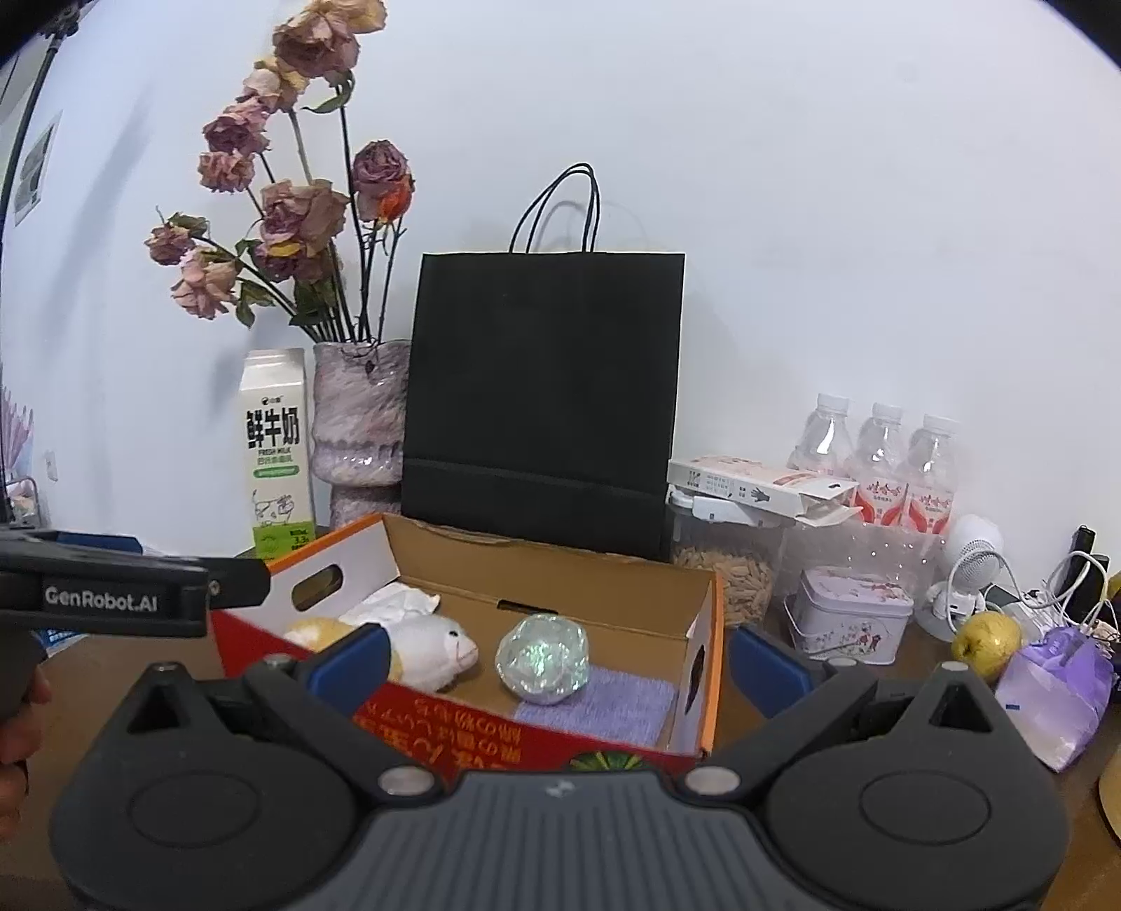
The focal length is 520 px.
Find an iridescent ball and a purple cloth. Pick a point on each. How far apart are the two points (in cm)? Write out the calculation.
Iridescent ball: at (544, 656), depth ≈ 31.0 cm
Purple cloth: at (617, 705), depth ≈ 33.7 cm
Difference in the image plane ≈ 6.6 cm
Depth difference = 33.7 - 31.0 = 2.7 cm
Total distance = sqrt(difference in the image plane^2 + depth difference^2) = sqrt(6.6^2 + 2.7^2) = 7.1 cm
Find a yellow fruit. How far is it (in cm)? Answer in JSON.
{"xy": [988, 642], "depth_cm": 32.4}
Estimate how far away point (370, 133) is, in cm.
51.4
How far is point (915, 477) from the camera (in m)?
0.442
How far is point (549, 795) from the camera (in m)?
0.053
